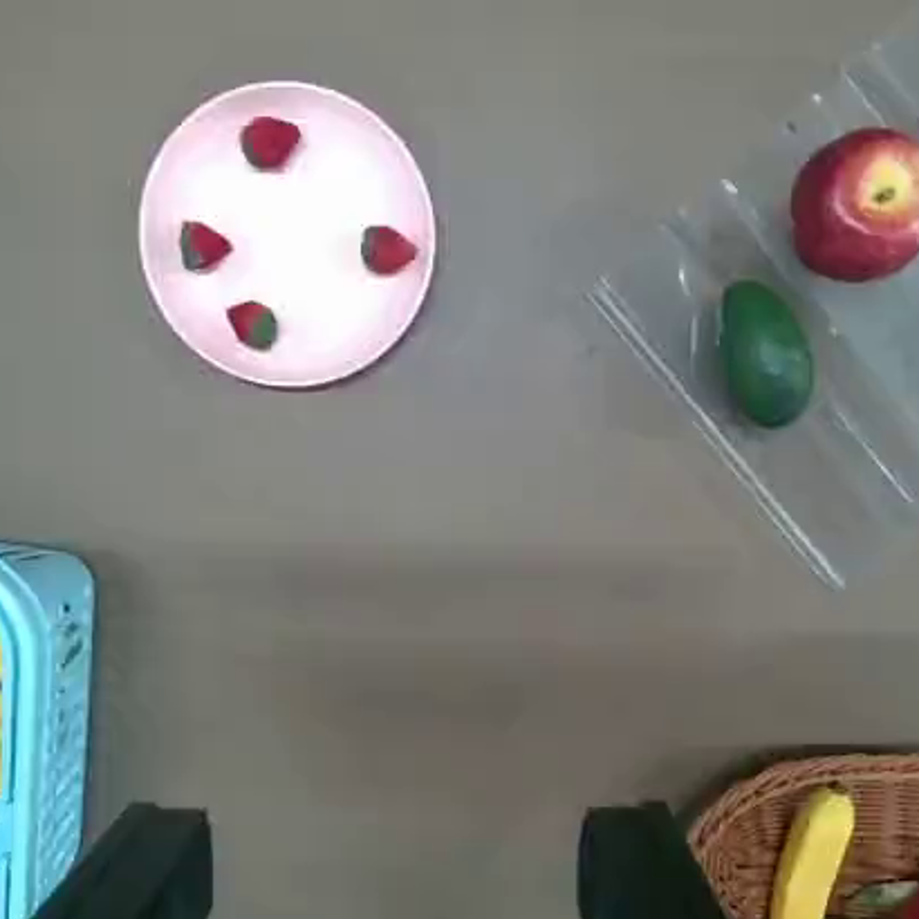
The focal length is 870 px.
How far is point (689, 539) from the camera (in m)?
0.65
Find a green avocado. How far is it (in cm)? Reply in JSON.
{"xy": [767, 353], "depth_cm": 54.9}
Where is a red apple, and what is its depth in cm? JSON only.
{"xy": [866, 191], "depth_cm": 46.0}
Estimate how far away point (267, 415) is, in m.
0.63
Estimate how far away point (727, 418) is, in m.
0.64
